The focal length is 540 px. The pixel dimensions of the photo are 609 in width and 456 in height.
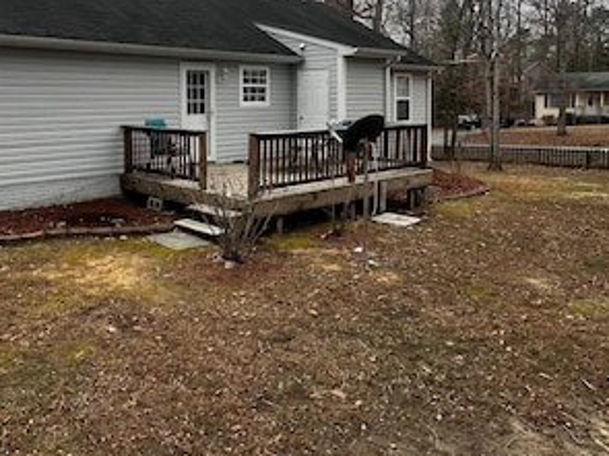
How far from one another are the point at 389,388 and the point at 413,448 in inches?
26.0

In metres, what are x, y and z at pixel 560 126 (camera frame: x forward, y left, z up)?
(27.66, -11.71, 5.09)

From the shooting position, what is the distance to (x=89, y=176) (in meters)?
8.96

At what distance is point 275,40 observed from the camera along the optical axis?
12.4 m

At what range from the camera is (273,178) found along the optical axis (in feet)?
25.6

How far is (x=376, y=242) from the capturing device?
792 cm

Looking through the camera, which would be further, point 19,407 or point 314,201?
point 314,201

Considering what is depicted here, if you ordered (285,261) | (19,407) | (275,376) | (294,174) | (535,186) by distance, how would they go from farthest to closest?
(535,186)
(294,174)
(285,261)
(275,376)
(19,407)

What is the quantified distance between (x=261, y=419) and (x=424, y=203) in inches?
306

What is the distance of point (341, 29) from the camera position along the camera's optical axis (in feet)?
50.8

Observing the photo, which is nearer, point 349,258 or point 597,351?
point 597,351

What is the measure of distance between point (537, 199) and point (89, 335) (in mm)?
9818

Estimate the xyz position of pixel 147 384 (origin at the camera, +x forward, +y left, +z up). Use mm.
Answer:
(3803, 1094, -1028)

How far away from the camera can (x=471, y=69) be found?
25.5 m

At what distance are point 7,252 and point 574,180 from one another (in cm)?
1330

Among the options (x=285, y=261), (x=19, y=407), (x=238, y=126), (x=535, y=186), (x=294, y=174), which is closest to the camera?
(x=19, y=407)

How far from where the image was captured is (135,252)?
676 cm

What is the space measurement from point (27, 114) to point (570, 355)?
763 cm

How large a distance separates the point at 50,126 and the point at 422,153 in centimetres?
670

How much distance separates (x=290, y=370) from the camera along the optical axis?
4.21m

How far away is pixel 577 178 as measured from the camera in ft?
49.9

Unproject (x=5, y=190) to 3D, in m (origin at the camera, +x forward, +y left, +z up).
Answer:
(7.95, 4.74, 0.57)

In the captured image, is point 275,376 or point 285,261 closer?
point 275,376
